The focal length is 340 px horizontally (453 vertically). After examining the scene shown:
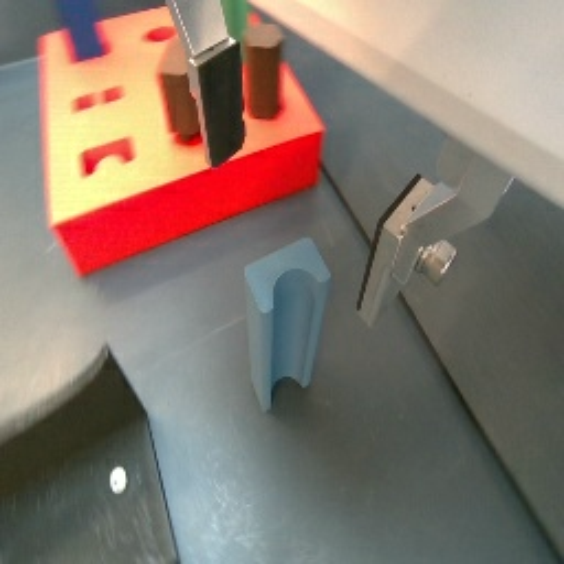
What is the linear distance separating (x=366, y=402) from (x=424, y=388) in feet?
0.15

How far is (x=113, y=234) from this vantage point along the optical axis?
279 mm

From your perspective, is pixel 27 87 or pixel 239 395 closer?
pixel 239 395

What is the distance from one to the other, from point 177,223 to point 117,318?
0.253 ft

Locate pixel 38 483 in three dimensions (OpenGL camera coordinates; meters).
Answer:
(-0.148, -0.094, -0.212)

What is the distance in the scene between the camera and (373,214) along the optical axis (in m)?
0.30

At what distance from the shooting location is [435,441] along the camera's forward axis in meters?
0.24

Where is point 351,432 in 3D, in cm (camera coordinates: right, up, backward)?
(5.3, -7.9, -23.8)

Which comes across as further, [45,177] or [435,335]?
[45,177]

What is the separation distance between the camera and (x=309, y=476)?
225 millimetres

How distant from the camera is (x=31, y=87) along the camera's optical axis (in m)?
0.41

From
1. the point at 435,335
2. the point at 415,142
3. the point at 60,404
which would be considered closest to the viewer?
the point at 60,404

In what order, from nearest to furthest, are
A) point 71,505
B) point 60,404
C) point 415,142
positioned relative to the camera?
point 60,404, point 71,505, point 415,142

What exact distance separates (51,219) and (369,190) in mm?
258

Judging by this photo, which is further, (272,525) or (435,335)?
(435,335)

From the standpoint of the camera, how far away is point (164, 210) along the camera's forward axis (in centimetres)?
28.7

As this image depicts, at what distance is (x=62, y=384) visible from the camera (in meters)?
0.25

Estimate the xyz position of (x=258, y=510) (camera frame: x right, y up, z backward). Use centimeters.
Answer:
(-1.0, -10.8, -21.5)

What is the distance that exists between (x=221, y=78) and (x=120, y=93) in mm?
254

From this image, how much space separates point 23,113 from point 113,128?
0.586ft

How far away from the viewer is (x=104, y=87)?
328mm

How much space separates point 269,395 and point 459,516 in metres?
0.13

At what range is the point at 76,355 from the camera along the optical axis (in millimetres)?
259
